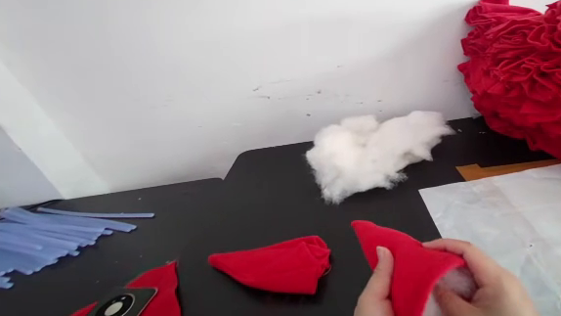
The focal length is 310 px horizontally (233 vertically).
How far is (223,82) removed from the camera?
2.356 feet

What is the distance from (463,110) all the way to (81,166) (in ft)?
3.11

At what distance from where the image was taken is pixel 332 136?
578 millimetres

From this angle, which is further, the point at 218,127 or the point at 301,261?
the point at 218,127

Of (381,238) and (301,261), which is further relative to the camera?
(301,261)

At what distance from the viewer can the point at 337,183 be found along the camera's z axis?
1.872ft

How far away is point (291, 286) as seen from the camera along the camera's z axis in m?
0.44

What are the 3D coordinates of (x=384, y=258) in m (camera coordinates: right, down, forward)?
(0.096, 0.119, 0.305)

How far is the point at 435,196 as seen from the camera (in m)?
0.51

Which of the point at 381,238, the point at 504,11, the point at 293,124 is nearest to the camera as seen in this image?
the point at 381,238

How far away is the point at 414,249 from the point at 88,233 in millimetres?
618

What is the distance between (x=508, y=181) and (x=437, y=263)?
1.060ft

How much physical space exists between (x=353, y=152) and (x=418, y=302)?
1.102 ft

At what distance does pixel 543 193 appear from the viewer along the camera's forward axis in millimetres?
433

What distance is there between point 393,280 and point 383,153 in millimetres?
304

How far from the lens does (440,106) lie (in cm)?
67.9

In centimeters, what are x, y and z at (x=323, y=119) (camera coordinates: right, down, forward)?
(10.3, -12.6, 76.2)

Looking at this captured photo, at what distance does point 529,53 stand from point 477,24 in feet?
0.59

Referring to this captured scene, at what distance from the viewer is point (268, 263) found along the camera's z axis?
1.559ft

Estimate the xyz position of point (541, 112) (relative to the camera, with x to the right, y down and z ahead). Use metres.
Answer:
(0.407, -0.083, 0.405)

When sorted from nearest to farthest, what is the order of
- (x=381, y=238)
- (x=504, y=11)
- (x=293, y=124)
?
(x=381, y=238) < (x=504, y=11) < (x=293, y=124)

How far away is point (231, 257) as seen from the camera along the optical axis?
51.5 centimetres

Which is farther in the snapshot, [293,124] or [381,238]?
[293,124]
